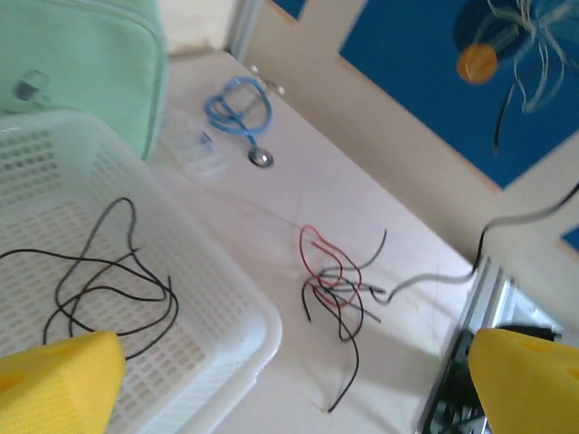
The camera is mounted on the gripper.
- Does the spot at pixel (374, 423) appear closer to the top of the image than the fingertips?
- no
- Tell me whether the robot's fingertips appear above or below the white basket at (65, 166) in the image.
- below
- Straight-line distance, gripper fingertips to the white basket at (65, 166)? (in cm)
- about 42.7 cm
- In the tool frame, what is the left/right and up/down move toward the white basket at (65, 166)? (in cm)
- 26.8 cm left / 5.5 cm down
